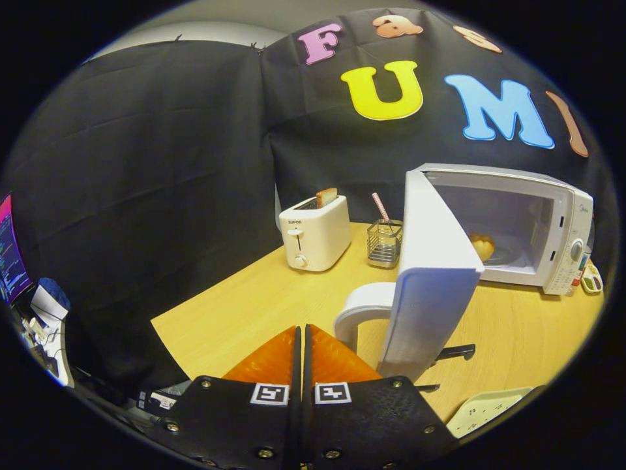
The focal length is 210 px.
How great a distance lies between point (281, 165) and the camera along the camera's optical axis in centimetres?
96.5

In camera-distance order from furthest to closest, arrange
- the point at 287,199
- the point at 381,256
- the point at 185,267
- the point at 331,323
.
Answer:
the point at 287,199 > the point at 185,267 > the point at 381,256 > the point at 331,323

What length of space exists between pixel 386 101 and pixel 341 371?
84.0 cm

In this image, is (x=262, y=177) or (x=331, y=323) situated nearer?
(x=331, y=323)

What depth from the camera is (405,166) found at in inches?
25.90

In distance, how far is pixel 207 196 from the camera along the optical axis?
73.4 cm

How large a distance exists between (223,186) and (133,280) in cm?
54.4

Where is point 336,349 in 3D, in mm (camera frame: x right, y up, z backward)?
(14, -75, -105)

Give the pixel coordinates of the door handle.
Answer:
[362, 313]

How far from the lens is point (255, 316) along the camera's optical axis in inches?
14.75

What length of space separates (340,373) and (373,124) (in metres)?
0.815

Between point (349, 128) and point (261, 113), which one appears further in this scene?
point (261, 113)

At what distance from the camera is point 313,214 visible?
0.456 meters

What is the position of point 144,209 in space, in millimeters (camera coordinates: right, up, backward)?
(-564, 108, -550)

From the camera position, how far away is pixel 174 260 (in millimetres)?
658

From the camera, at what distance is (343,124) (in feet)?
2.361

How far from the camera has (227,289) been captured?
0.476m

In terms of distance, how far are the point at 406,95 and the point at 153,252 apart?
108.0 cm
